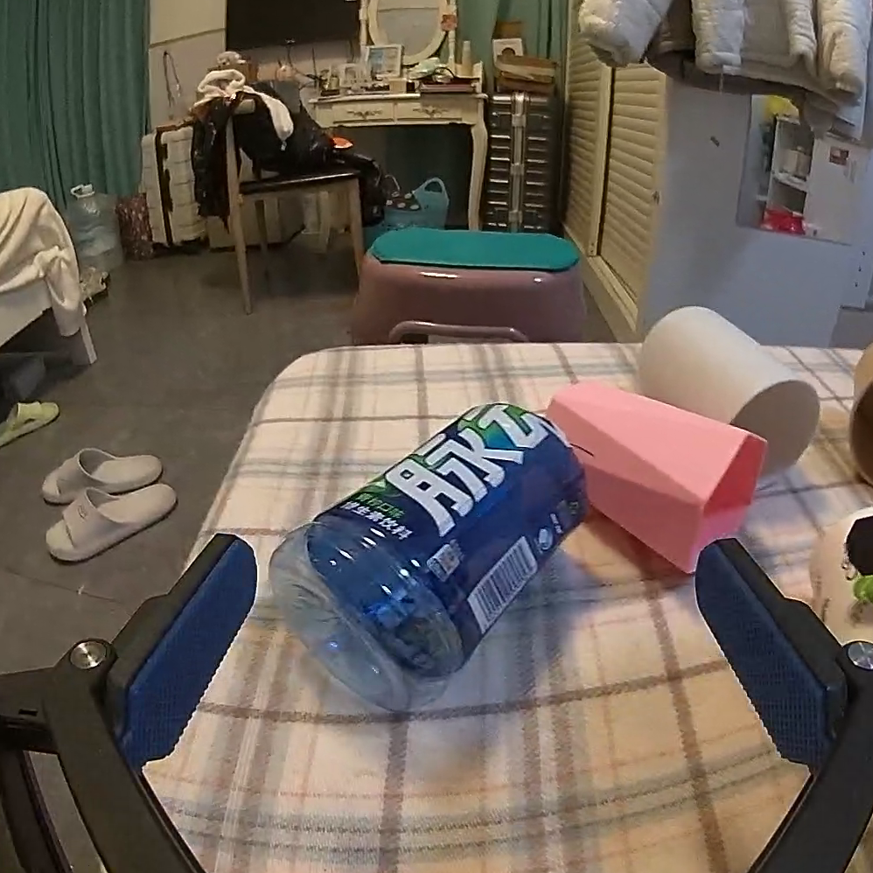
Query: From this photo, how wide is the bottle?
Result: ~6.2 cm
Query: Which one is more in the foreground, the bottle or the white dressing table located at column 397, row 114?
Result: the bottle
